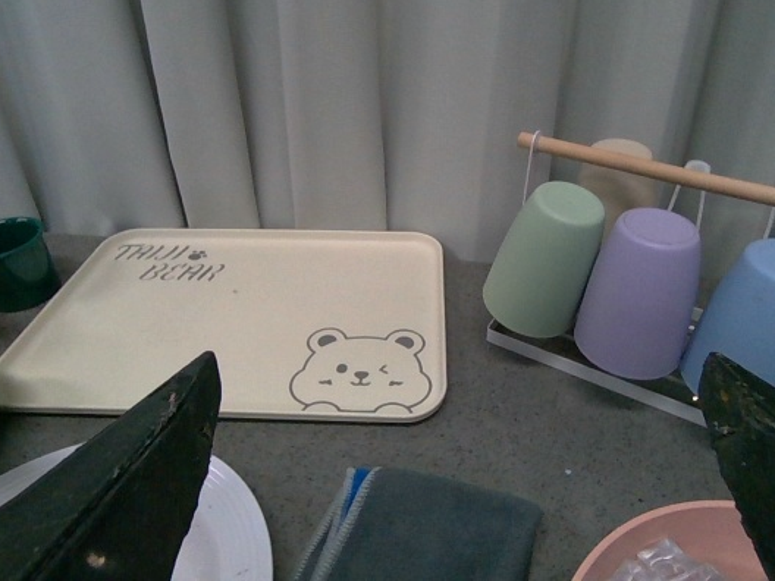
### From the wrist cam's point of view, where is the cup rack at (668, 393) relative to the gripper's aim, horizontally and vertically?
20.0 cm right, 26.3 cm down

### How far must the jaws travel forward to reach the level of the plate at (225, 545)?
about 12.8 cm

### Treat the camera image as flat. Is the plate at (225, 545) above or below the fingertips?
below

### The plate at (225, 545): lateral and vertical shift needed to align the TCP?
11.1 cm left, 25.9 cm down

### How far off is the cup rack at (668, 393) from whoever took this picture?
about 45.2 cm

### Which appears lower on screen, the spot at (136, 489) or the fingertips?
the spot at (136, 489)

